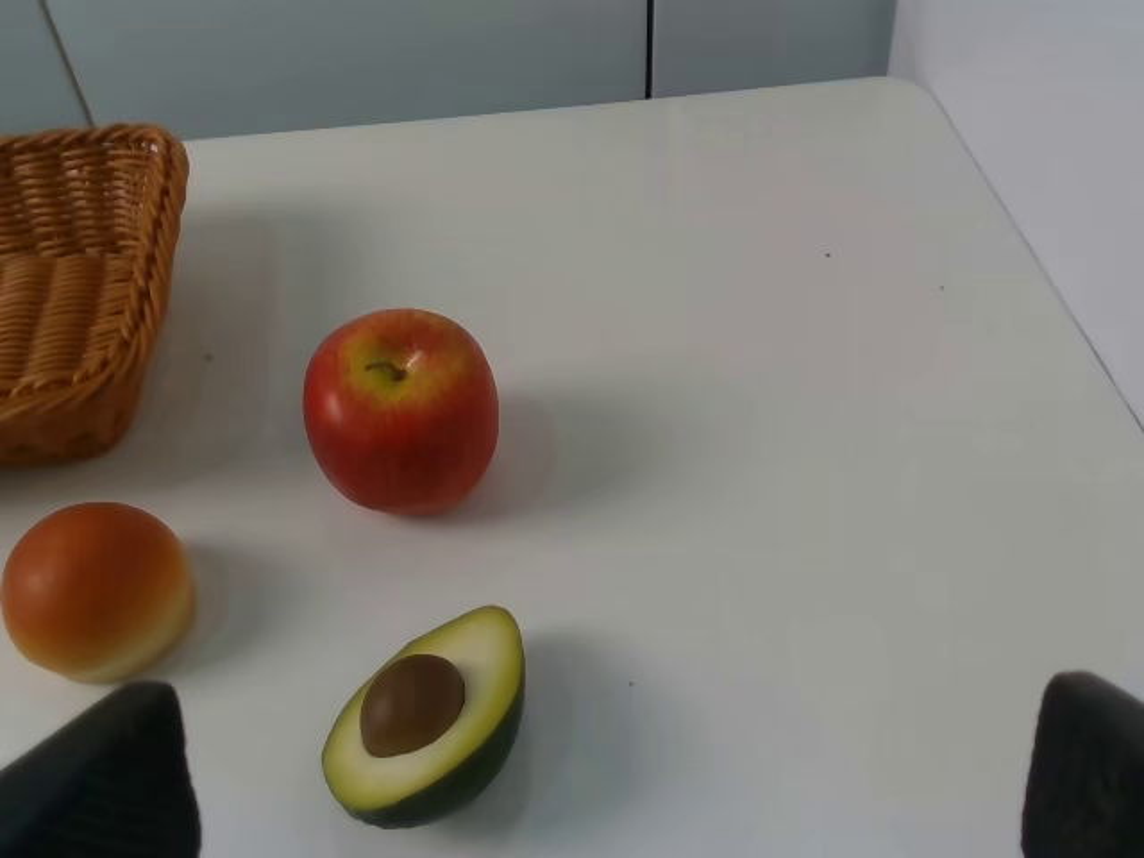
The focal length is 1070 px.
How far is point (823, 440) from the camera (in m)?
0.486
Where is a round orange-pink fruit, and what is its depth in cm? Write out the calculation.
Pixel: (92, 592)
Endpoints: (98, 503), (98, 683)
Size in pixels = 683 - 503 = 180 px
True size ≈ 6.7 cm
Depth = focal length * true size / size in pixels = 1070 * 6.7 / 180 = 39.8 cm
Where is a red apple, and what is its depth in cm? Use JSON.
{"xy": [399, 408], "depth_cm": 41.5}
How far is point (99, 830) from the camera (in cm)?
9.8
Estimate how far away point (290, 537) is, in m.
0.457
